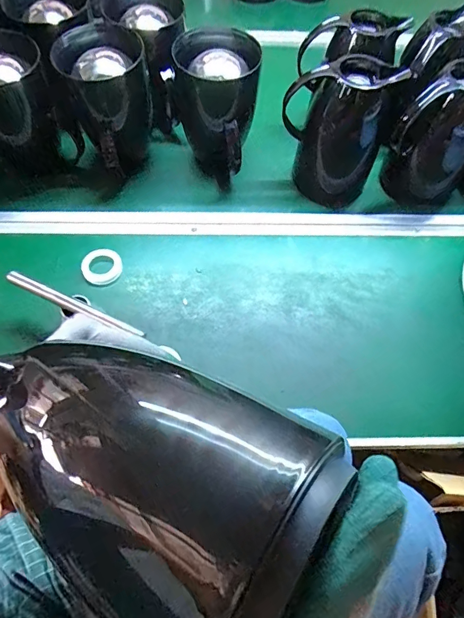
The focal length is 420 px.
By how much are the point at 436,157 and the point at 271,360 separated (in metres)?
0.419

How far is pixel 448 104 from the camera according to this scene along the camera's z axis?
1.990 ft

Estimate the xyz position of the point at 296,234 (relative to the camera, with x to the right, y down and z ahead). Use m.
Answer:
(0.107, -0.125, 0.699)

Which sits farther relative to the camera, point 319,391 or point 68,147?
point 68,147

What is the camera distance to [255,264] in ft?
2.153

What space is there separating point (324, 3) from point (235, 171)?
0.752 metres

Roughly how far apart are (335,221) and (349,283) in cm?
12.2

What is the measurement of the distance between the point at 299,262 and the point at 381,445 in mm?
292

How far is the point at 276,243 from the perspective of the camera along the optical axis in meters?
0.684

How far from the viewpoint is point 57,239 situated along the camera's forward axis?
0.663 metres

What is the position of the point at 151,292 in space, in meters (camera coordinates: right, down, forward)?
(-0.120, -0.024, 0.623)

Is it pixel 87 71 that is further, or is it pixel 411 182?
pixel 411 182

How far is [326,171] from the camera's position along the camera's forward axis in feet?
2.211

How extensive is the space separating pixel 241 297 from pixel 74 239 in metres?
0.279

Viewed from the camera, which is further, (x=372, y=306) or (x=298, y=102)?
(x=298, y=102)

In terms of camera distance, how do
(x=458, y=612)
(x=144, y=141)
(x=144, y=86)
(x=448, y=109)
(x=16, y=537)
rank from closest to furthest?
(x=16, y=537) → (x=458, y=612) → (x=448, y=109) → (x=144, y=86) → (x=144, y=141)

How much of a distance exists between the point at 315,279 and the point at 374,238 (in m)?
0.136

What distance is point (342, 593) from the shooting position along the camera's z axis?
156mm

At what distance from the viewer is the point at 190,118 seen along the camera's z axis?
0.739 m

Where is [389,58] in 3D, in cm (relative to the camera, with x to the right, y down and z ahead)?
(25.7, -41.0, 68.7)

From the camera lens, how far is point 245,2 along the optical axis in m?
1.114

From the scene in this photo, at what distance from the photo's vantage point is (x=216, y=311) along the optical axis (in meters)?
0.612

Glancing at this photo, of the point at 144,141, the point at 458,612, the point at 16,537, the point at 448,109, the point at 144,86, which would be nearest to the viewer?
the point at 16,537
